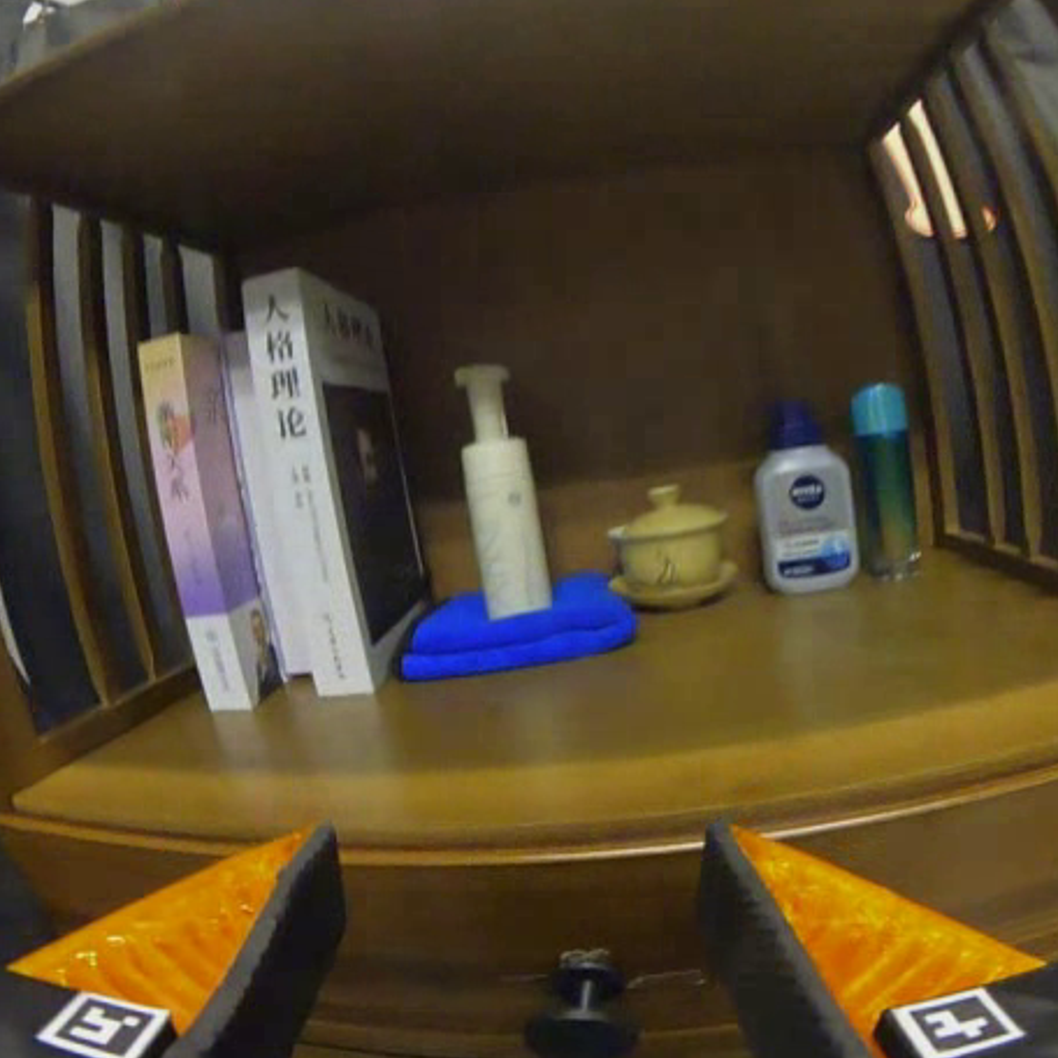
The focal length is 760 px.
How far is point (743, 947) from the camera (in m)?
0.108
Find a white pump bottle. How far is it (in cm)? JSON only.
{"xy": [499, 476], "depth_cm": 47.5}
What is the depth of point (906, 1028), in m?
0.060
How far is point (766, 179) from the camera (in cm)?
52.6
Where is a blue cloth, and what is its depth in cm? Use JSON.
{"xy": [469, 643], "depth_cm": 42.5}
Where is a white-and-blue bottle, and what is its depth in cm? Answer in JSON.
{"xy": [799, 481], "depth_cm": 46.0}
